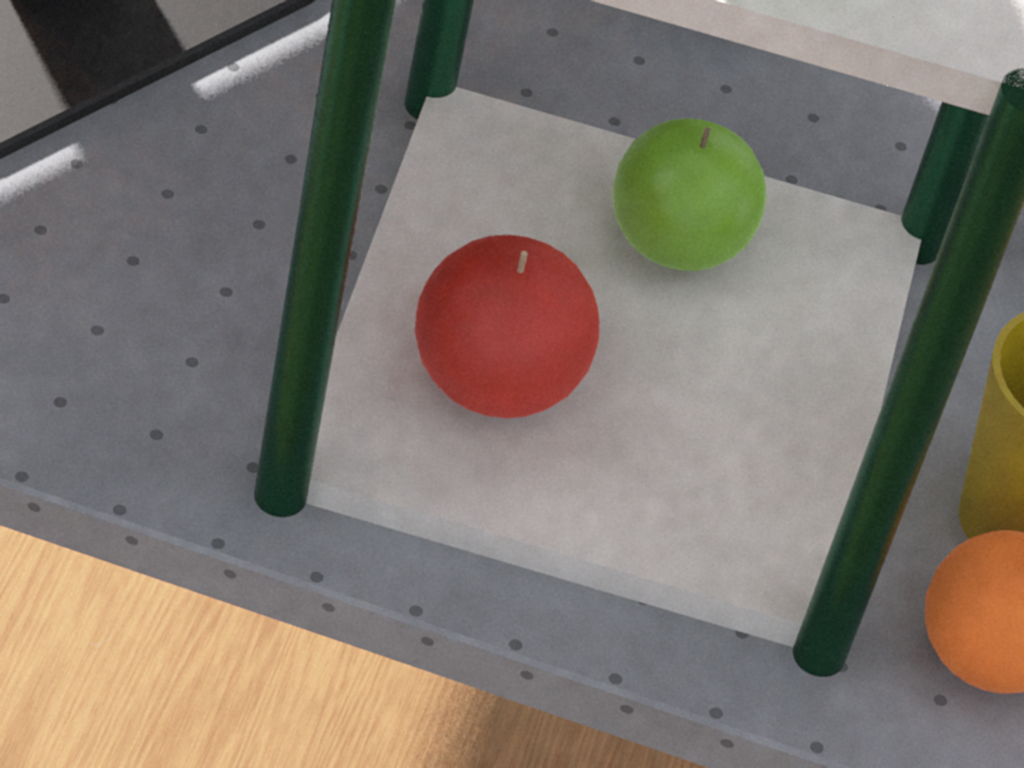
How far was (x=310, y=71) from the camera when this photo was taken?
1.567m

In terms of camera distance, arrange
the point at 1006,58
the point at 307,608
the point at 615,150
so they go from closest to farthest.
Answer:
the point at 1006,58, the point at 307,608, the point at 615,150

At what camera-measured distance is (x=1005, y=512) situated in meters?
1.424

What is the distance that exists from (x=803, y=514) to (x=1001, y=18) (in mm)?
306

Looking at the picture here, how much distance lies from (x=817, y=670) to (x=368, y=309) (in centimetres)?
23.7

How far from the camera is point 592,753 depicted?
88.26 inches

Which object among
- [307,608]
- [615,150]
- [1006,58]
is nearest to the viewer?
[1006,58]

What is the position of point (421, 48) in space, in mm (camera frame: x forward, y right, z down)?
(1529, -39, -143)

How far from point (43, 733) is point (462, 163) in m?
0.779

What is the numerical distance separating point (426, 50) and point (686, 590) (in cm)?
27.7

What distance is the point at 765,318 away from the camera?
1495 millimetres

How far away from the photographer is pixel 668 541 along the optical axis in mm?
1413

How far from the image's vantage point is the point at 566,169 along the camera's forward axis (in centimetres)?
153.2

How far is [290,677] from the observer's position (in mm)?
2243

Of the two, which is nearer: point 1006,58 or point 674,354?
point 1006,58

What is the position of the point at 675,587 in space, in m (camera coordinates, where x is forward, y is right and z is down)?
(1.399, 0.064, 0.079)

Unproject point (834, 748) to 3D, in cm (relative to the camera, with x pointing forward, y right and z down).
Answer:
(138.1, 12.4, 14.0)

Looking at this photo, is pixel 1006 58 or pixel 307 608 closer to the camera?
pixel 1006 58

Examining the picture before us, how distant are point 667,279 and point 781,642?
0.177 meters

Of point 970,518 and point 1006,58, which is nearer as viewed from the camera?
point 1006,58

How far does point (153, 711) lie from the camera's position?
7.257 feet

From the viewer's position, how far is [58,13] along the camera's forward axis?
155.2 cm

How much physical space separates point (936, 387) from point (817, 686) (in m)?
0.181
